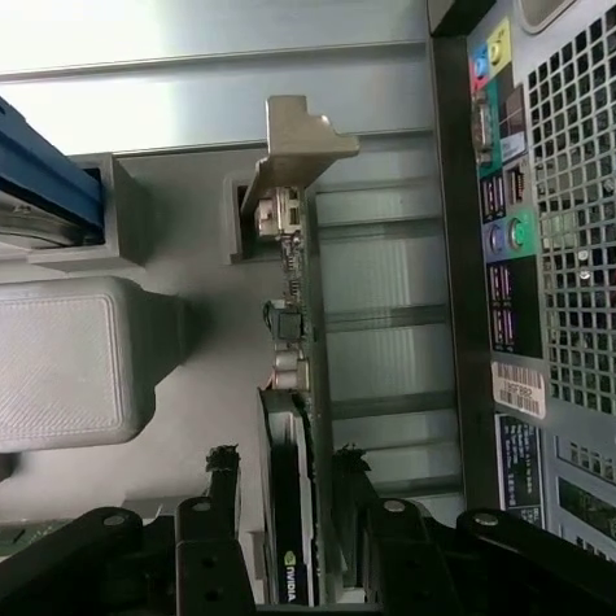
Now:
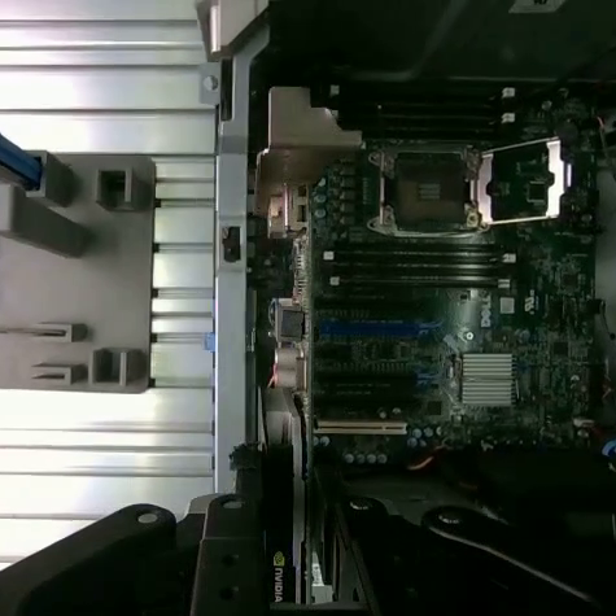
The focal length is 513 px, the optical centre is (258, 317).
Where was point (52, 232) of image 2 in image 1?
[166, 351]
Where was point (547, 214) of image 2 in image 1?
out of view
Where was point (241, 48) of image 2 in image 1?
out of view
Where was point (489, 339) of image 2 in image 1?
out of view
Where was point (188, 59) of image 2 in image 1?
out of view
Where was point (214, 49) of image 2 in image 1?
out of view
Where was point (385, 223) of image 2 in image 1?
out of view
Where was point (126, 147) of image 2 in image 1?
[249, 133]
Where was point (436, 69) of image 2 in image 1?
out of view
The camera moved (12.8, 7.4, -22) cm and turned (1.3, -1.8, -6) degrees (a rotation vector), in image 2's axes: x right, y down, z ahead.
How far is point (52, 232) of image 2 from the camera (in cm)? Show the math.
Match in image 1: (166, 351)
Lens distortion: small
Corrected for the turn = (166, 351) rotated by (-1.3, 1.8, 6) degrees = (179, 354)
Shift in x = 179 - 52 = 127 px
Pixels from centre = 179 - 258 = -79 px
Depth = (focal length · move right - pixels from centre · move ahead) / shift = (513 · 12.8 - (-79) · (-22)) / 127 = (6566.4 - 1738) / 127 = 4828.4 / 127 = 38.0 cm
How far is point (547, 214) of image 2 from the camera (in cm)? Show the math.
Match in image 1: out of view, so can't triangulate
Depth by eye ≈ 38.4 cm
